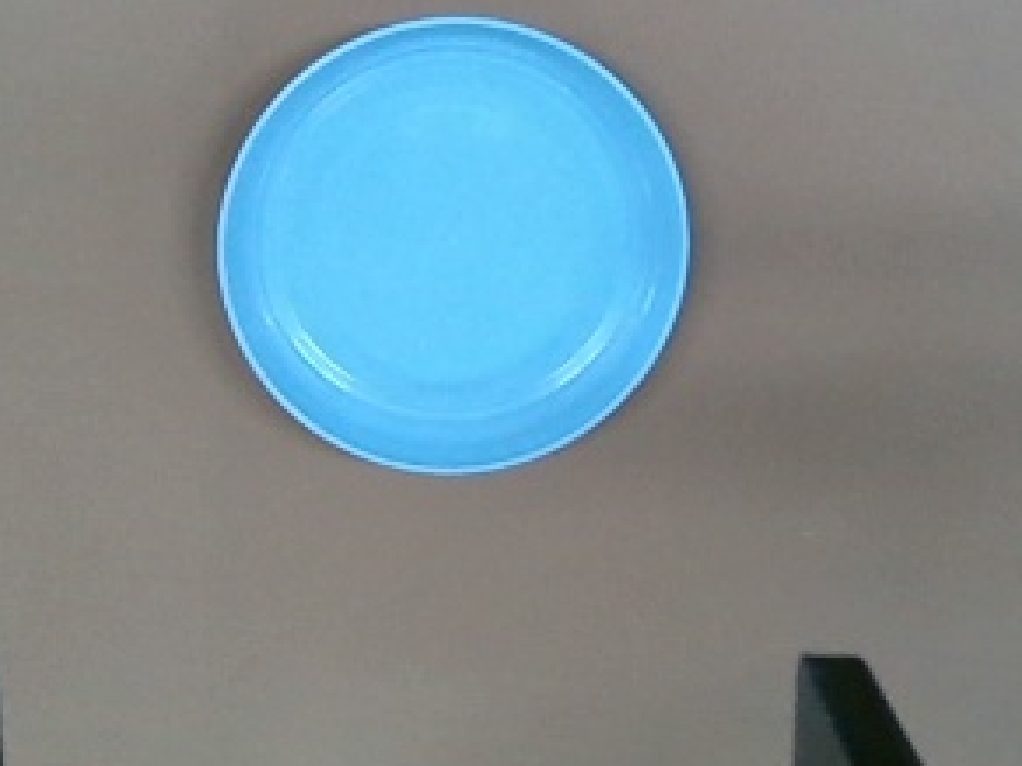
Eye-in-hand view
### Guess how far the blue plate is from the lens. (Unit: centimetres) Answer in JSON.
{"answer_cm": 58.6}

### Tell me if the blue plate is wider than 10 cm. Answer in JSON.
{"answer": true}

